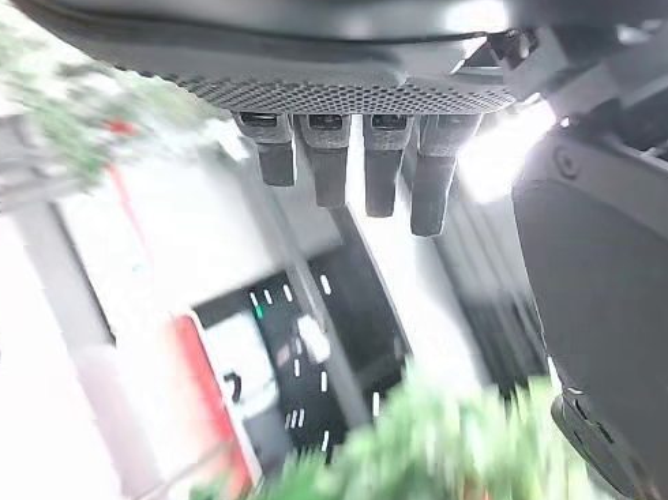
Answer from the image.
The range from the camera to the spot at pixel (629, 408) is 7.6 centimetres.
Between the spot at pixel (550, 312) and the spot at pixel (319, 74), the one that comes first in depth is the spot at pixel (319, 74).
distance from the spot at pixel (660, 342) to the spot at pixel (614, 232) is roughly 1.9 centimetres
In the depth comparison of the spot at pixel (614, 232) and the spot at pixel (278, 108), the closer one is the spot at pixel (614, 232).
